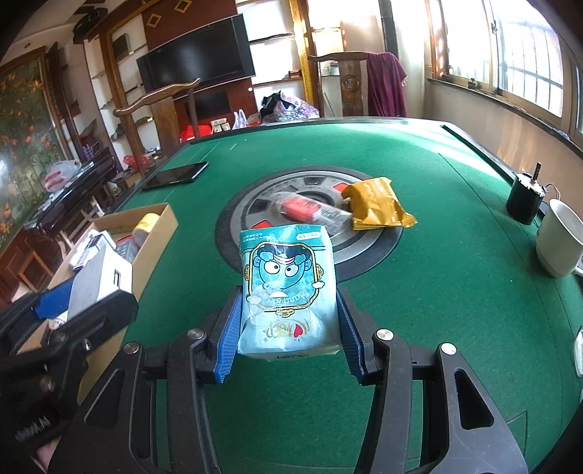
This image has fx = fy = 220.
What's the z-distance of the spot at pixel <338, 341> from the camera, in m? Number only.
0.095

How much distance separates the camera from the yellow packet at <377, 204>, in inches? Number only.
8.3

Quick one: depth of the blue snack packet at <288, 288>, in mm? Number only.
109

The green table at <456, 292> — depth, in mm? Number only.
151

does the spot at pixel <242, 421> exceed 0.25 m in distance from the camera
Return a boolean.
False

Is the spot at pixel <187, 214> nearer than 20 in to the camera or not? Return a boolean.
True

